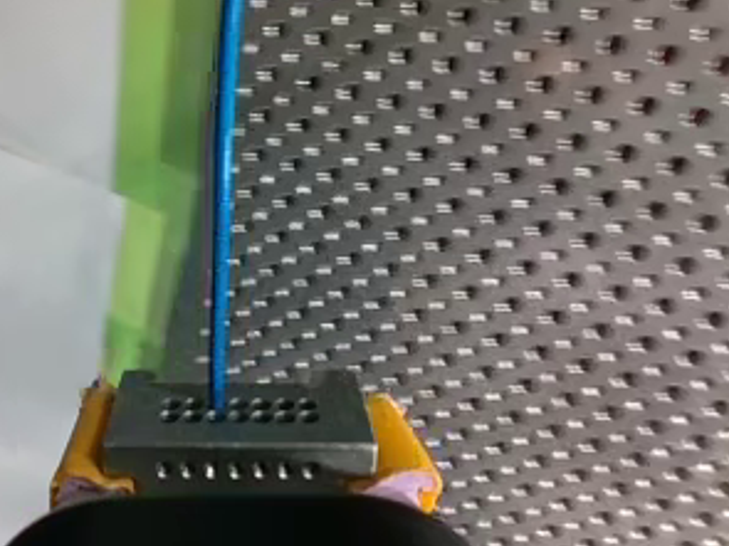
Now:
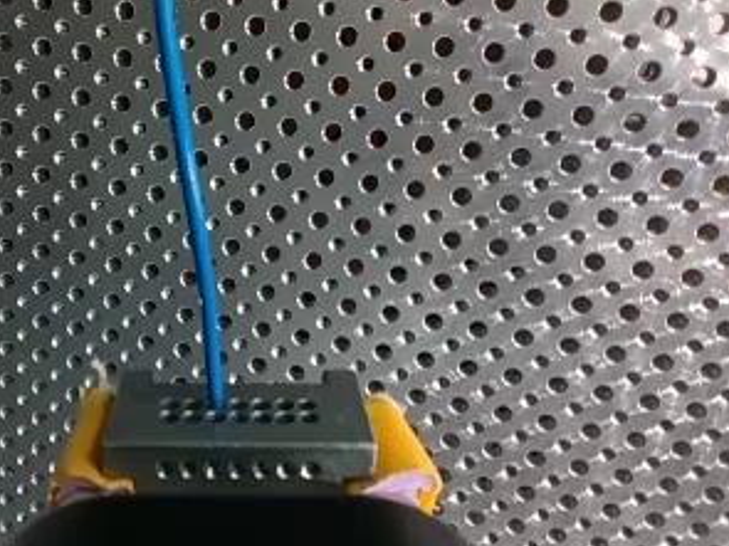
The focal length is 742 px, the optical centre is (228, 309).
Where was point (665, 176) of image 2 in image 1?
out of view
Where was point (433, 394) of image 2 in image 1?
[706, 480]
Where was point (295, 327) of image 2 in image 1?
[566, 393]
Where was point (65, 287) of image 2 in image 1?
[327, 318]
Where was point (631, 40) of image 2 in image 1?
out of view
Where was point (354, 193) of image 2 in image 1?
[666, 277]
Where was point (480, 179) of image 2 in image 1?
out of view
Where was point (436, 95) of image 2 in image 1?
out of view
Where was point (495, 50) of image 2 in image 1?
out of view
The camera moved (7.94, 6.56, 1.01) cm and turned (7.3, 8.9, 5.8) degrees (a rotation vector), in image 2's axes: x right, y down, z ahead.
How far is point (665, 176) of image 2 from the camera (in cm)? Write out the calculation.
Match in image 1: out of view, so can't triangulate
Depth ≈ 30.8 cm
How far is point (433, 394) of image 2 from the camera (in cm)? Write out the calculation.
Match in image 1: (706, 480)
Lens distortion: small
With the camera's turn undone = (706, 480) rotated by (-7.3, -8.9, -5.8) degrees = (587, 522)
Shift in x = 587 - 433 = 154 px
Pixels from centre = 587 - 228 = 359 px
Depth = (focal length * move right - pixels from centre * move ahead) / shift = (742 * 7.94 - 359 * 1.01) / 154 = (5891.48 - 362.59) / 154 = 5528.89 / 154 = 35.9 cm
